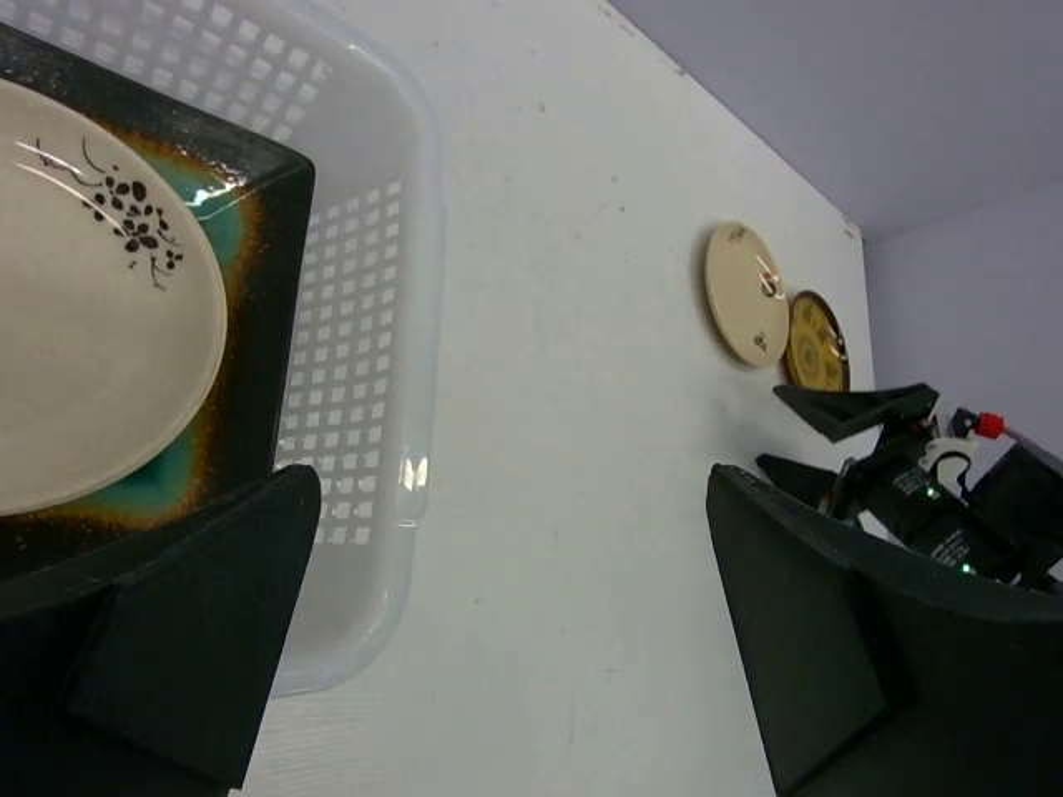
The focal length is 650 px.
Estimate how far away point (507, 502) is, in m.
0.418
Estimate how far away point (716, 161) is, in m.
0.671
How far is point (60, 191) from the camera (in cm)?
24.0
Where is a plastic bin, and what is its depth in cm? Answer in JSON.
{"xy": [274, 67], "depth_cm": 26.6}
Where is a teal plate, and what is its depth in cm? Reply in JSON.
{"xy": [244, 183], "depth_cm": 28.9}
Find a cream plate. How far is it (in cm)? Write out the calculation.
Pixel: (743, 283)
Edge pixels: (729, 225), (764, 365)
Size in pixels = sqrt((764 - 729)^2 + (365 - 225)^2) = 144 px
Real size: about 14.6 cm
Distance = focal length * real size / size in pixels = 650 * 14.6 / 144 = 65.9 cm
